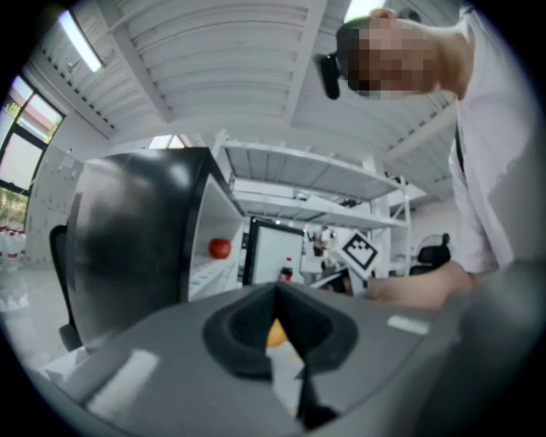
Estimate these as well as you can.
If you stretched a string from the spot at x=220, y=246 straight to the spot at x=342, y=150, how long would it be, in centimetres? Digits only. 213.2
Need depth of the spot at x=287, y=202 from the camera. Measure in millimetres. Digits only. 848
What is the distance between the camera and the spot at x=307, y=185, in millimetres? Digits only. 1489
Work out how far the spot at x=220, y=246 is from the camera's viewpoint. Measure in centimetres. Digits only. 39.5
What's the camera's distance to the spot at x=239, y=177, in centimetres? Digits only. 145.0
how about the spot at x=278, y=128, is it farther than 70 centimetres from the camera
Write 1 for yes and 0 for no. 1
